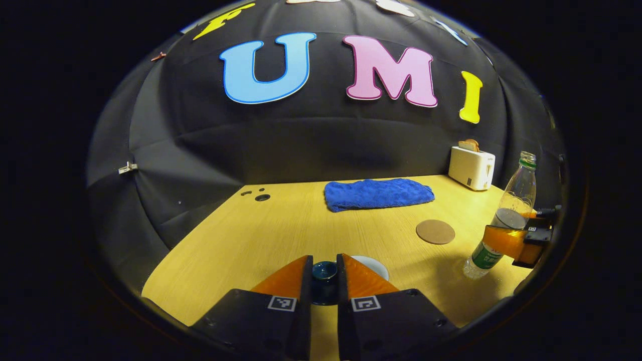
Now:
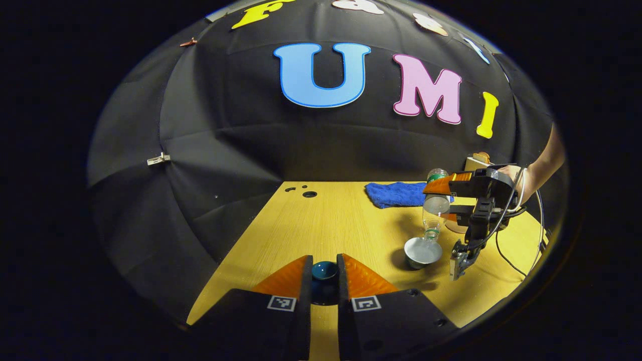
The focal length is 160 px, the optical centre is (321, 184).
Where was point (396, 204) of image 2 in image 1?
[354, 207]
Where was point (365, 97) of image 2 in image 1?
[312, 85]
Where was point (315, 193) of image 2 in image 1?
[268, 196]
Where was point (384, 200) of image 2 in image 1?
[337, 201]
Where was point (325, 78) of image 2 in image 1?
[267, 72]
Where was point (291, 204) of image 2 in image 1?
[240, 209]
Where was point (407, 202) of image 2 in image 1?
[368, 204]
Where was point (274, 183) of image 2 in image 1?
[234, 187]
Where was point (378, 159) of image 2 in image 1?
[338, 154]
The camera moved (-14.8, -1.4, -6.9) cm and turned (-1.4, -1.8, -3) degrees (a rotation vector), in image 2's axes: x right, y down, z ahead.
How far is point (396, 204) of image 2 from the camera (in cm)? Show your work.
Match in image 1: (354, 207)
Lens distortion: too large to triangulate
Depth by eye ≈ 49.9 cm
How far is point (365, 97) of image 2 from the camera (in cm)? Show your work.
Match in image 1: (312, 85)
Lens distortion: too large to triangulate
Depth by eye ≈ 46.2 cm
